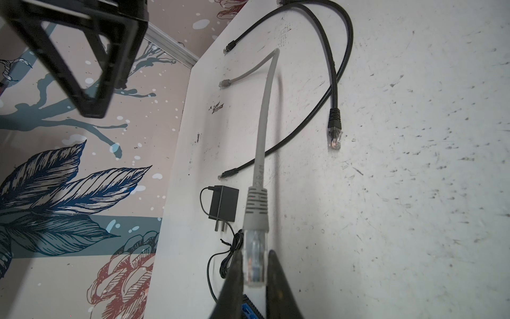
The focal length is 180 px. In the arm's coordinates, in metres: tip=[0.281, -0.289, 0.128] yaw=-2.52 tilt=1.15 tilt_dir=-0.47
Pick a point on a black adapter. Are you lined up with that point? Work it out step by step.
Black adapter: at (224, 202)
Spot straight below the gripper: (342, 256)
Gap right in the image: about -0.149 m
Gap up in the image: about 0.069 m
Image right, in the arm's axes = (cos(yaw), sin(yaw)) = (cos(-2.52), sin(-2.52)) = (-0.813, -0.582)
Image up, in the arm's axes = (-sin(yaw), cos(yaw)) = (0.582, -0.813)
Move = gap right * image right + gap up * image up = -0.149 * (-0.813, -0.582) + 0.069 * (0.582, -0.813) = (0.161, 0.031) m
Target = tip + move = (0.281, -0.289) + (0.161, 0.031) = (0.442, -0.258) m
Length of the move = sqrt(0.161^2 + 0.031^2) = 0.164 m
Lined up (within 0.02 m)? 0.164 >= 0.02, so no
